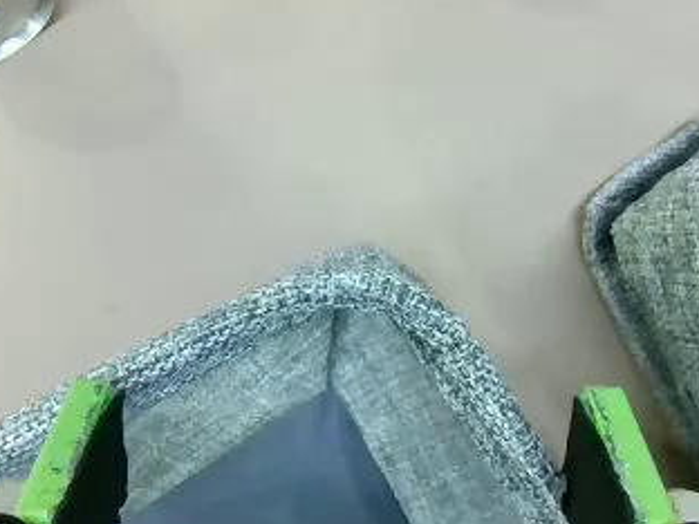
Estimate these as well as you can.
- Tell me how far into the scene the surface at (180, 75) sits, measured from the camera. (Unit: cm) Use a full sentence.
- Looking through the camera, the surface at (180, 75) is about 26.6 centimeters away.
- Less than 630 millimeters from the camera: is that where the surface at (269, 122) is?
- yes
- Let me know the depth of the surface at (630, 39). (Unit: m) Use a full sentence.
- The surface at (630, 39) has a depth from the camera of 0.266 meters.
